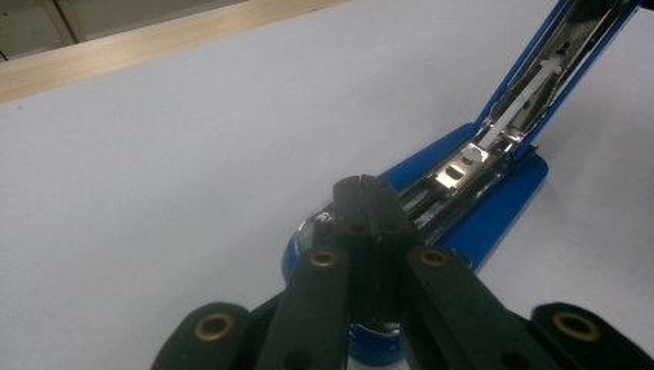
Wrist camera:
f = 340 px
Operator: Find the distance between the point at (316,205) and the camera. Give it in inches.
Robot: 6.0 in
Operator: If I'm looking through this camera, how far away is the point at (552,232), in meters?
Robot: 0.149 m
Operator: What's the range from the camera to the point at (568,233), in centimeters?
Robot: 14.9 cm
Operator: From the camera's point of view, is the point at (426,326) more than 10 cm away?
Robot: no
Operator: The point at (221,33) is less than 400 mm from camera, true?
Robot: yes
